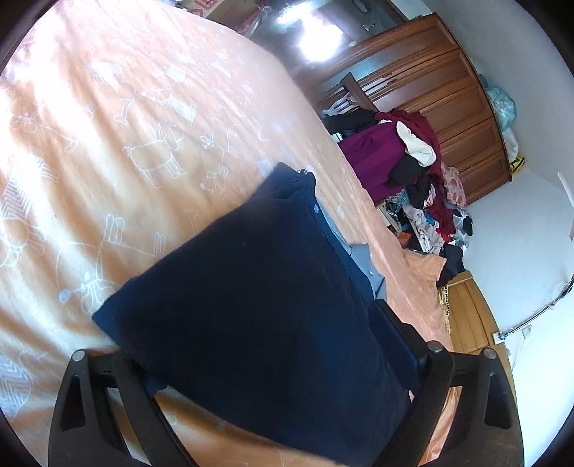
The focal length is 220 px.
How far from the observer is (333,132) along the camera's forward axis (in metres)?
1.374

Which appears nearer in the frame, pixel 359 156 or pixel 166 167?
pixel 166 167

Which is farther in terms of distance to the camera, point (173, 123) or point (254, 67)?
point (254, 67)

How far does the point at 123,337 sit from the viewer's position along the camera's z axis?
69mm

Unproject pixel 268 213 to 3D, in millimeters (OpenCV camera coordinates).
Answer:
(-15, -23, 197)

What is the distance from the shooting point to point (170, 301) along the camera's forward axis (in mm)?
98

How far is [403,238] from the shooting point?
1452 mm

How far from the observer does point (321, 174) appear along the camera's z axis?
439 mm

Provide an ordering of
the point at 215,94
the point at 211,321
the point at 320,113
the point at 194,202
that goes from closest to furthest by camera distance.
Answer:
1. the point at 211,321
2. the point at 194,202
3. the point at 215,94
4. the point at 320,113

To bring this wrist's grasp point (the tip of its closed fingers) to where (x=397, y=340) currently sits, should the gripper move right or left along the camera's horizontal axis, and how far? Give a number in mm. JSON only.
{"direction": "right", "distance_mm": 47}

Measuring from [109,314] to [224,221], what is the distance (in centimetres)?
10.3

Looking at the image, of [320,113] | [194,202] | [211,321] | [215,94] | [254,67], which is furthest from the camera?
[320,113]

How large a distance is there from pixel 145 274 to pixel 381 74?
2.124 m

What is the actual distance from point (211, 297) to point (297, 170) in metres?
0.267

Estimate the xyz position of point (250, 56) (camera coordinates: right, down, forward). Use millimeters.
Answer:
(-97, -503, 450)

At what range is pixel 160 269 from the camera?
0.102 meters

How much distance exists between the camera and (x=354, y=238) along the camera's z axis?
44.0cm

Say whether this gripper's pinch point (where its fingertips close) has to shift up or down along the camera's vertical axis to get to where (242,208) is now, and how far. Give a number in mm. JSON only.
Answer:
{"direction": "up", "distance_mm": 60}

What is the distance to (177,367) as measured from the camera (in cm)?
8.1

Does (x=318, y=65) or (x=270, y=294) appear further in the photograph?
(x=318, y=65)

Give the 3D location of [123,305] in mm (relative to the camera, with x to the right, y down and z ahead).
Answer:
(-73, 30, 77)

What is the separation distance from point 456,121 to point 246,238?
2313mm

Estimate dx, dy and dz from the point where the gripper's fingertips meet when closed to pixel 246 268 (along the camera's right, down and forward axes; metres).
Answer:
(-0.027, -0.015, 0.021)

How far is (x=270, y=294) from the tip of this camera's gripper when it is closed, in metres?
0.029

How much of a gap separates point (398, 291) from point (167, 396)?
0.733 meters

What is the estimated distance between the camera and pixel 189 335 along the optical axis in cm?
9.6

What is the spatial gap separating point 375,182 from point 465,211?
3.622 ft
